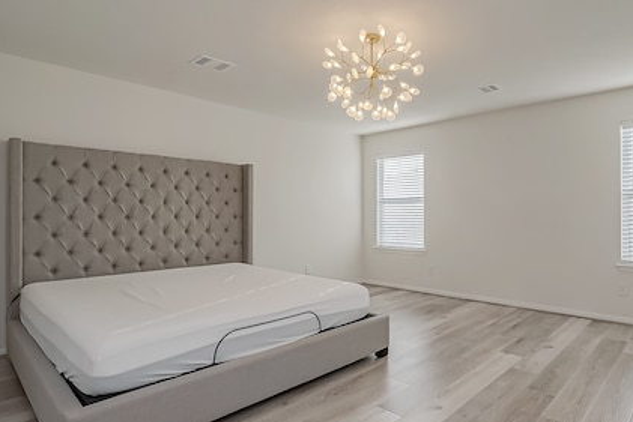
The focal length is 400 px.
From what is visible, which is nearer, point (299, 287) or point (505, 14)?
point (505, 14)

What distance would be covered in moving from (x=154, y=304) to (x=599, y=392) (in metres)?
2.87

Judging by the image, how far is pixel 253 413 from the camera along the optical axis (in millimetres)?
2447

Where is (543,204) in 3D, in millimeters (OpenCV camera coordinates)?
(2655, -73, 4401)

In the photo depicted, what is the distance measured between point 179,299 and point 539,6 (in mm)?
2927

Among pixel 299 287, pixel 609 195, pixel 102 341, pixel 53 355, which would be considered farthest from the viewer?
pixel 609 195

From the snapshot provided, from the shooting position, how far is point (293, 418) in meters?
2.36

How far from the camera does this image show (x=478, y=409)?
2.36m

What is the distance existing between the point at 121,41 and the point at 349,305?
2.62m

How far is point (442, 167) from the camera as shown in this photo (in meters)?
5.42

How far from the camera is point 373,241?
251 inches

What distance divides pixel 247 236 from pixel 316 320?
2198 millimetres

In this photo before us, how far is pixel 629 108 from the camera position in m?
3.74

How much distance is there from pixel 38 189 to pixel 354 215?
13.2ft

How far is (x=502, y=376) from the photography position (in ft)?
9.10

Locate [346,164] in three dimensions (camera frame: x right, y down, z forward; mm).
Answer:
(505, -741, 6207)

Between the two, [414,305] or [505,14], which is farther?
[414,305]

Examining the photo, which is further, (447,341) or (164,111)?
(164,111)

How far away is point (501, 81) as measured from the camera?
3.69m

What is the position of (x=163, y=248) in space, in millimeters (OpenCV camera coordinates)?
(-1475, 355, 4158)

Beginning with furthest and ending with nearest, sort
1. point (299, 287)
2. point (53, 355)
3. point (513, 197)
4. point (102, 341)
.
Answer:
point (513, 197)
point (299, 287)
point (53, 355)
point (102, 341)

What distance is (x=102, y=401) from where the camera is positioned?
1941mm

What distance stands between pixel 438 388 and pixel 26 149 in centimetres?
360
